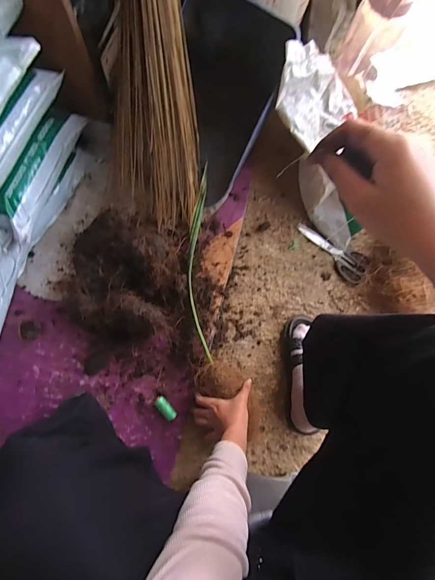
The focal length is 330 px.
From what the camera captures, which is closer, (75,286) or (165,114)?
(165,114)

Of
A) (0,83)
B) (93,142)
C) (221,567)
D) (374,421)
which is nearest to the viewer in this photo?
(221,567)

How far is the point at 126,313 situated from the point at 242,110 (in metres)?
0.565

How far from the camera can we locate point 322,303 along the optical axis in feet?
2.641

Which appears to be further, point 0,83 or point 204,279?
point 204,279

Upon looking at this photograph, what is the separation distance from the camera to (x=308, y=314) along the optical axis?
2.606 ft

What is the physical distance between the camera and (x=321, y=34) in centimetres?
82.3

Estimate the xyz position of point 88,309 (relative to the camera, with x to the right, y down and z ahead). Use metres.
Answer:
(-0.281, 0.043, 0.705)

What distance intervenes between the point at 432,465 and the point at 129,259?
0.609 metres

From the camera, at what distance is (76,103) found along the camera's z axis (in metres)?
0.729

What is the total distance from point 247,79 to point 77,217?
0.522 metres

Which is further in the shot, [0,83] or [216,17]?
[216,17]

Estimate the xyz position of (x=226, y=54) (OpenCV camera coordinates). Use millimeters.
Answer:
(17, -537, 768)

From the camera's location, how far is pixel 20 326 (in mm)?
703

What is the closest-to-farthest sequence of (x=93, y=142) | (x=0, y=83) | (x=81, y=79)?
(x=0, y=83) → (x=81, y=79) → (x=93, y=142)

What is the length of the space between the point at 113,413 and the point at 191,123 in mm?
649

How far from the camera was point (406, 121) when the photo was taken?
943 millimetres

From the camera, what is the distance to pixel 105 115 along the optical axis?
76.3cm

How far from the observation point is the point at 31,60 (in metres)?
0.572

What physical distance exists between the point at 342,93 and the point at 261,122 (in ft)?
0.656

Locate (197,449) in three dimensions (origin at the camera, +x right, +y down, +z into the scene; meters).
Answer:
(-0.044, 0.342, 0.701)

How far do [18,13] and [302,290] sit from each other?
0.746 metres

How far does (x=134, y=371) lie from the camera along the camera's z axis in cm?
72.9
